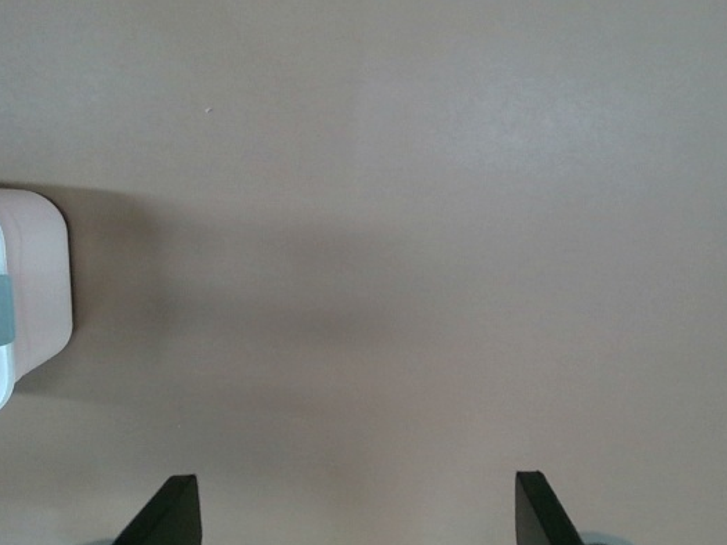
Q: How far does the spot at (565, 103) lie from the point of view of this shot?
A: 53.6 cm
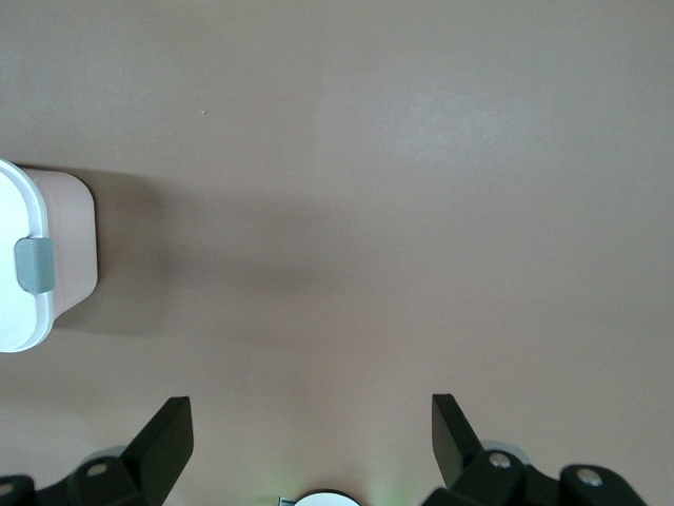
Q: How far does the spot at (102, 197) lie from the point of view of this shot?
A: 59.5 cm
